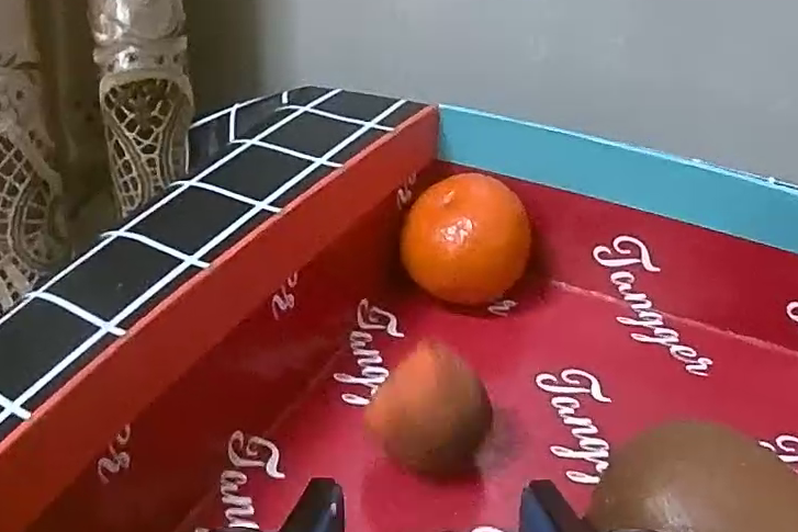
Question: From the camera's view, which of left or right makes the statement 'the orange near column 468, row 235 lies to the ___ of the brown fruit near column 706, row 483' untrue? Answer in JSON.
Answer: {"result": "right"}

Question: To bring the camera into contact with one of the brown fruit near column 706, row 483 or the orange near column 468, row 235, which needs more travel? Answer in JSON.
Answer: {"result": "the orange"}

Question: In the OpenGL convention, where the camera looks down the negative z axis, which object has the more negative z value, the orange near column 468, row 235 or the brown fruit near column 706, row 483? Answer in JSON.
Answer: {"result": "the orange"}

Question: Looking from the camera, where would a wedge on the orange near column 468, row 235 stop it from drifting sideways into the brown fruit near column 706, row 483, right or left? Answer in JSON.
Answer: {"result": "right"}

